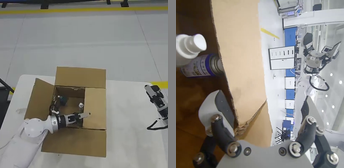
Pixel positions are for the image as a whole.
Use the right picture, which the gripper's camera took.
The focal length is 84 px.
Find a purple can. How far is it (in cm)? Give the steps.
Position in the image: (199, 66)
Opposite edges: (200, 56), (203, 76)
Size in the image = √((203 - 200)² + (76 - 56)²) = 20 px
Real size ≈ 3.7 cm
Distance from the camera = focal length × real size / size in the image = 84 × 3.7 / 20 = 15.5 cm
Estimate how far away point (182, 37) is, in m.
0.08
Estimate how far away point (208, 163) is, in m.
0.06
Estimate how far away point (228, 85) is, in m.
0.12
